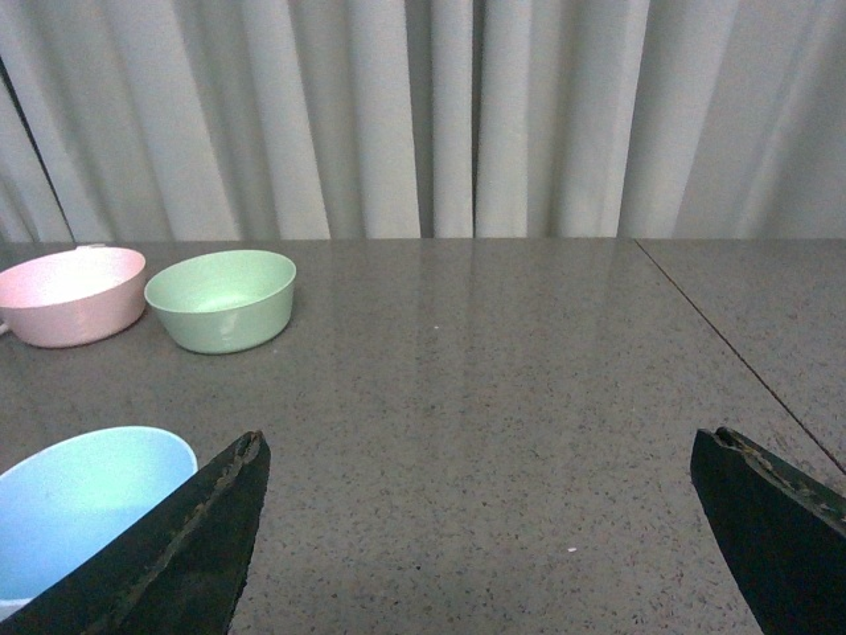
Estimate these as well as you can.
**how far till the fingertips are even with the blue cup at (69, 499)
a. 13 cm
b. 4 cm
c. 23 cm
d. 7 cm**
d

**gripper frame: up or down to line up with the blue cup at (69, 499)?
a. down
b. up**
a

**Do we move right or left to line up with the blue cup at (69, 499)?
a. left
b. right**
a

